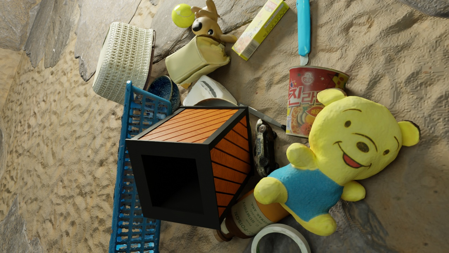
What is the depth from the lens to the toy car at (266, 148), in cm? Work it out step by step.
Edge pixels: (260, 118), (264, 177)
Real span across the view ≈ 10.9 cm
Span in pixels = √((264 − 260)² + (177 − 118)²) = 59 px
Focal length ≈ 320 px
Depth = focal length × real span / span in pixels = 320 × 10.9 / 59 = 59.1 cm
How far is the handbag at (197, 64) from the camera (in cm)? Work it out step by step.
Edge pixels: (169, 76), (223, 44)
Real span across the view ≈ 14.8 cm
Span in pixels = √((223 − 169)² + (76 − 44)²) = 63 px
Depth = focal length × real span / span in pixels = 320 × 14.8 / 63 = 75.2 cm
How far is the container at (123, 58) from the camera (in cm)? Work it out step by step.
Edge pixels: (134, 25), (116, 103)
Real span across the view ≈ 23.1 cm
Span in pixels = √((134 − 116)² + (103 − 25)²) = 80 px
Depth = focal length × real span / span in pixels = 320 × 23.1 / 80 = 92.4 cm
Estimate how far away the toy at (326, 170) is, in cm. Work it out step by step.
Edge pixels: (379, 103), (298, 223)
Real span across the view ≈ 21.0 cm
Span in pixels = √((379 − 298)² + (223 − 103)²) = 145 px
Depth = focal length × real span / span in pixels = 320 × 21.0 / 145 = 46.3 cm
